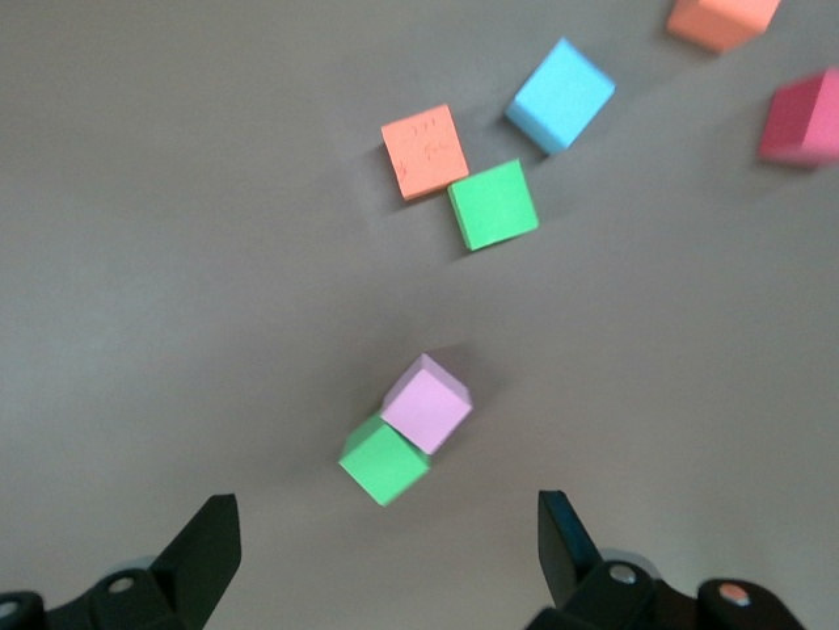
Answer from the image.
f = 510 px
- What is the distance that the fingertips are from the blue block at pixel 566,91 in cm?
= 37.1
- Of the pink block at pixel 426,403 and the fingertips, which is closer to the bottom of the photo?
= the fingertips
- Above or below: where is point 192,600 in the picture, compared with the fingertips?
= below
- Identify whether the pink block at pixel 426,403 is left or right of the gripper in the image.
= right
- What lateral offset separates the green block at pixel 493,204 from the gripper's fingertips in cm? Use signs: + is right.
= 7.4
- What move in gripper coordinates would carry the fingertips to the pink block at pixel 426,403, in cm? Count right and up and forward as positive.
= (1.7, -5.4, 29.6)
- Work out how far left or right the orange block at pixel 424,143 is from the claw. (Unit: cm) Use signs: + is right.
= 1.5
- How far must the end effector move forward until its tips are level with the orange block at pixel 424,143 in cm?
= 27.8
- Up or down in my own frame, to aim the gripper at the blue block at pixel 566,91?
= up
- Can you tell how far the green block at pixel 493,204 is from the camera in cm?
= 43.0
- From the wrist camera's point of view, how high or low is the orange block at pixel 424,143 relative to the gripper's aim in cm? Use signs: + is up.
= 17.2
